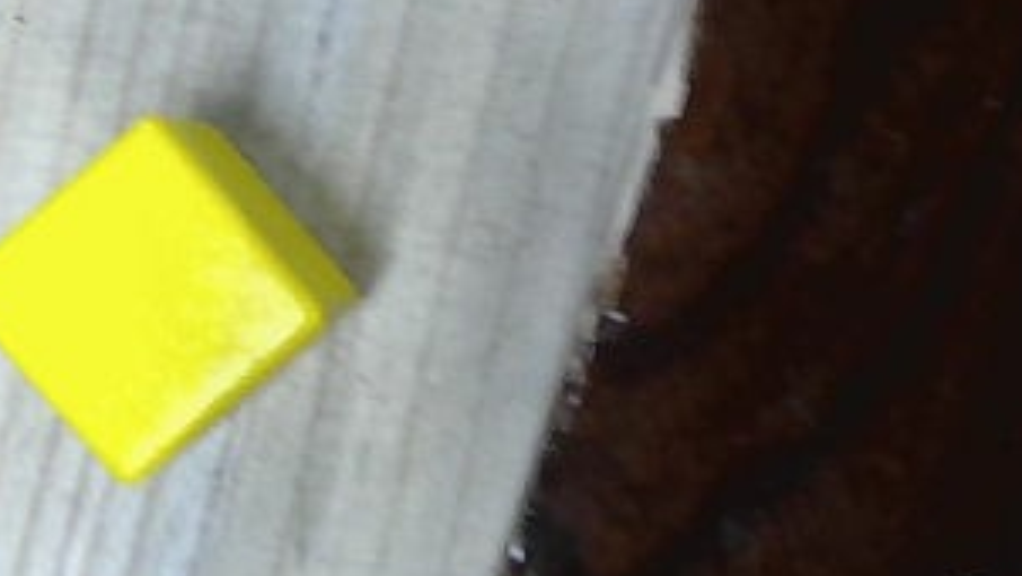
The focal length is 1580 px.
- Does dragging the small bright yellow cube block @ column 164, row 282 rightward take it away from the middle of the image?
- No.
- Of the two sideways gaps around the small bright yellow cube block @ column 164, row 282, is the gap to the left border the larger one?
- No.
